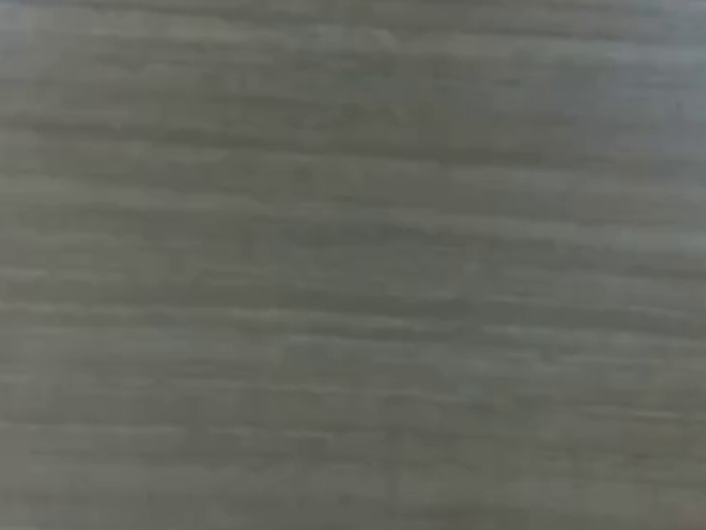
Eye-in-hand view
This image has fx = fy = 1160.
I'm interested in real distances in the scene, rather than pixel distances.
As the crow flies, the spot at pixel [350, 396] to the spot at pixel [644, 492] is 4.7 cm.
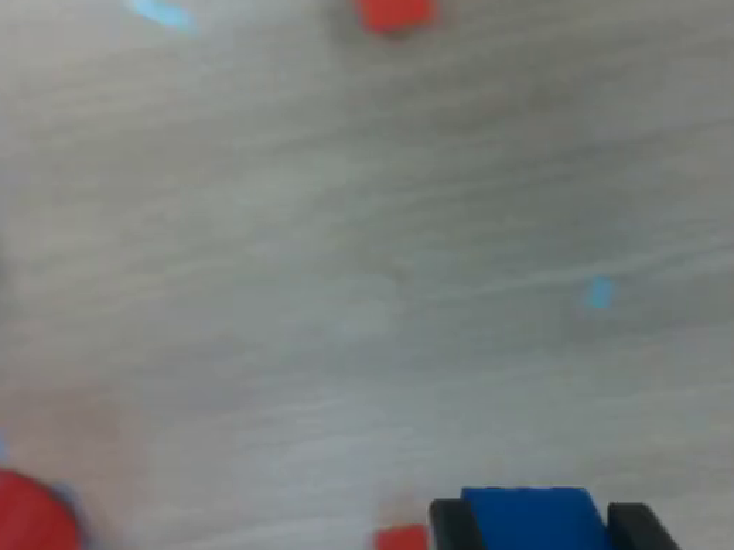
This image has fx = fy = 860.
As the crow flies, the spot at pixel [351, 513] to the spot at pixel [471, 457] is 6.5 cm.
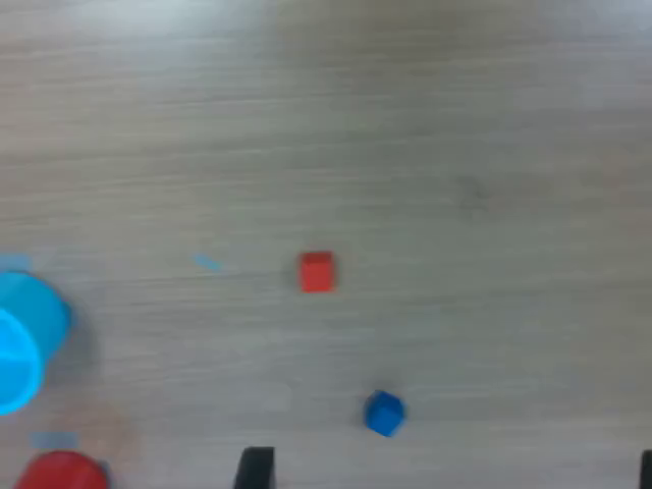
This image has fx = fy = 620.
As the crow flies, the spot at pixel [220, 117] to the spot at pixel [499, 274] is 25.9 cm.
